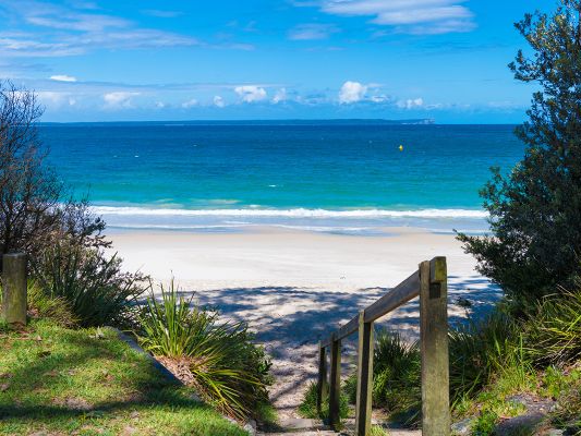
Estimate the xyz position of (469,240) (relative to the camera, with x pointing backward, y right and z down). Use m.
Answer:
(-8.36, 2.10, 0.26)

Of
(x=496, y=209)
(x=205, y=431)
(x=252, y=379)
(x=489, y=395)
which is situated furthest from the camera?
(x=496, y=209)

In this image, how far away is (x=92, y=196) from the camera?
140ft

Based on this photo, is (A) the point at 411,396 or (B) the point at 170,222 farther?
(B) the point at 170,222

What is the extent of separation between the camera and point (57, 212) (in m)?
10.1

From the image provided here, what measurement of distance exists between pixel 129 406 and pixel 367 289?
30.8 feet

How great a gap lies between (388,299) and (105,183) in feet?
156

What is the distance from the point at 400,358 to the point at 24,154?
220 inches

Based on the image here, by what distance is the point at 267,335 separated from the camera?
33.0ft

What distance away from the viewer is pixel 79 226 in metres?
10.6

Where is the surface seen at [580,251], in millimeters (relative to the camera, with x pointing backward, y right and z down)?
(-6685, 2728, 313)

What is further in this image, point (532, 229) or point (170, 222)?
point (170, 222)

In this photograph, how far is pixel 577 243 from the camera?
22.0ft

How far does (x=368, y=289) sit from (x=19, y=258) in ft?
27.9

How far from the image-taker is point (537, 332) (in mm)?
5870

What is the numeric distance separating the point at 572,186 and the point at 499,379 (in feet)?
7.22

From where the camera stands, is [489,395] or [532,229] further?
[532,229]

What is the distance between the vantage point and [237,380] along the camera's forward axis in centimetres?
634

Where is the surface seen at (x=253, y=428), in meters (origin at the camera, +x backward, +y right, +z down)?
(-5.41, -0.28, 1.61)

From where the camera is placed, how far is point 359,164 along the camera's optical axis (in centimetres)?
6787

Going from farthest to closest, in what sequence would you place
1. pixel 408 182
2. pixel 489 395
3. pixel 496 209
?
1. pixel 408 182
2. pixel 496 209
3. pixel 489 395

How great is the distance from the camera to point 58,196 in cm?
1031

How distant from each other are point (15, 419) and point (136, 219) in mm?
27607
